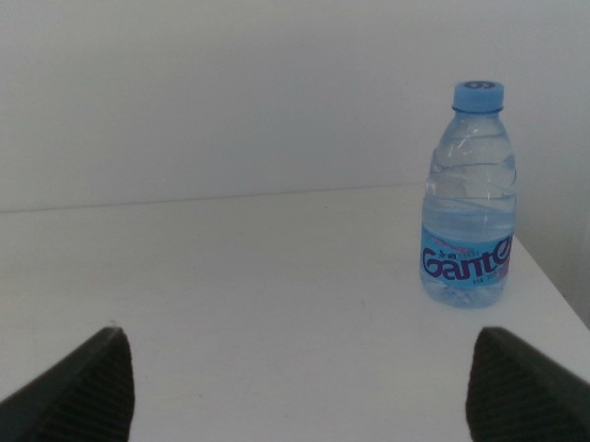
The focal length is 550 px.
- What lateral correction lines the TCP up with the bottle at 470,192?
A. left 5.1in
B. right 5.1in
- B
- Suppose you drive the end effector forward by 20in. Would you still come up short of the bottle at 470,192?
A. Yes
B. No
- B
